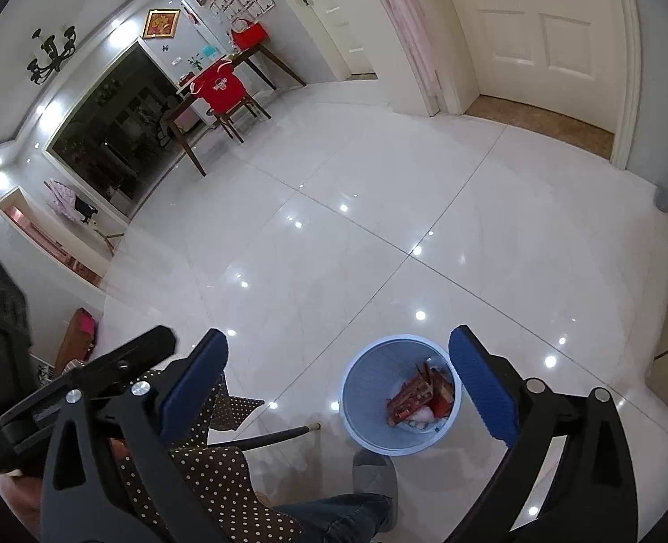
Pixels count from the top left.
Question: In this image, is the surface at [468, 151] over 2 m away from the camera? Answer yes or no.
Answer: no

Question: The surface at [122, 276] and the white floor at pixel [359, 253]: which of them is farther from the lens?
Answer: the surface at [122, 276]

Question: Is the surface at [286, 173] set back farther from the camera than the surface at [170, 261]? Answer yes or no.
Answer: no

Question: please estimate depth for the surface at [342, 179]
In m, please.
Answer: Around 1.30 m.

